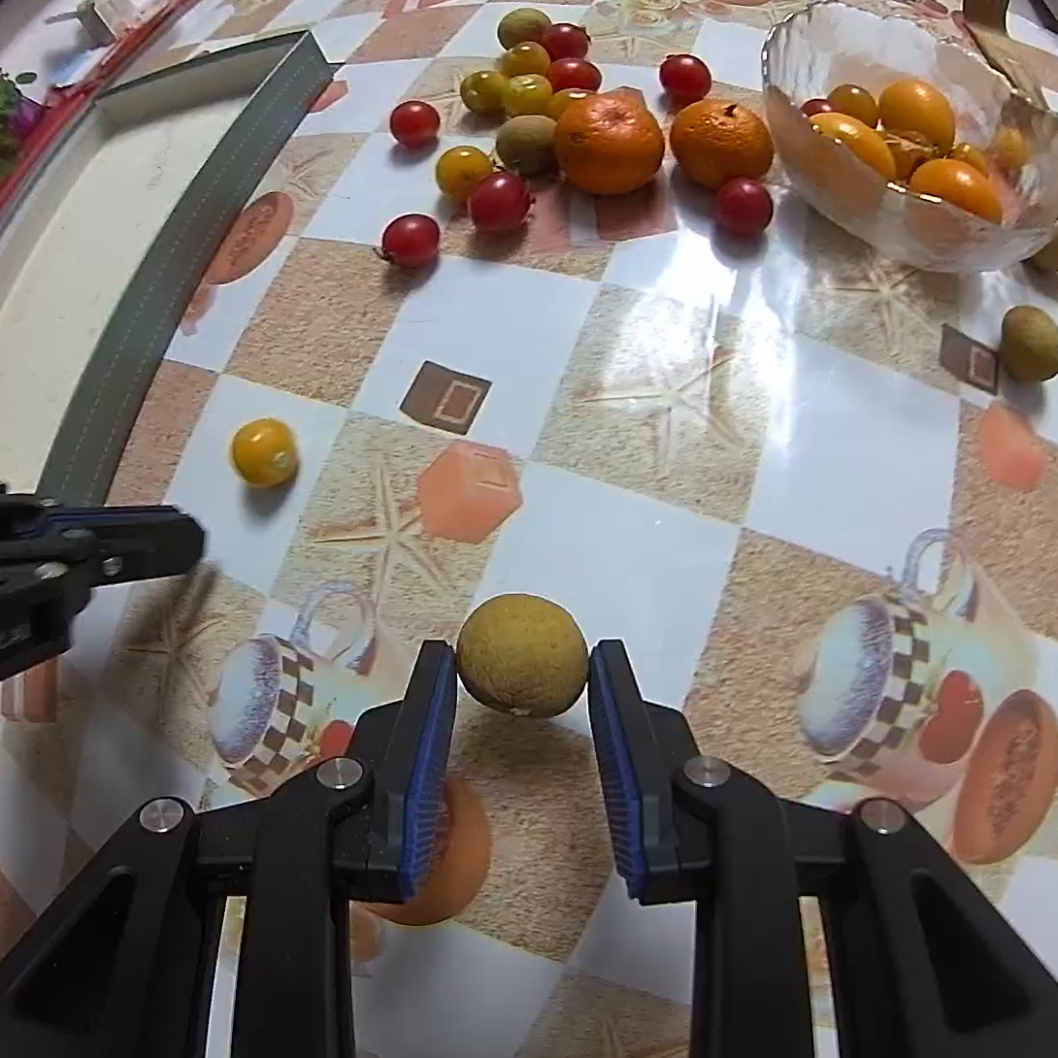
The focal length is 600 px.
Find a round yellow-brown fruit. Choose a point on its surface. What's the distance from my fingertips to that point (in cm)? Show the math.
Where the fingertips would meet: pixel (524, 675), depth ≈ 12.9 cm
Round yellow-brown fruit: pixel (521, 655), depth ≈ 11.6 cm
Ahead = object depth - fingertip depth = 11.6 - 12.9 = -1.3 cm
Right of the fingertips ≈ -0.1 cm
Down from the fingertips ≈ -0.8 cm
Straight-line distance = sqrt(ahead^2 + right^2 + down^2) = sqrt((-1.3)^2 + (-0.1)^2 + (-0.8)^2) = 1.5 cm
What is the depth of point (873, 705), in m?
0.137
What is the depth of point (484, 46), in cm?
24.2
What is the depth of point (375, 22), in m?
0.275
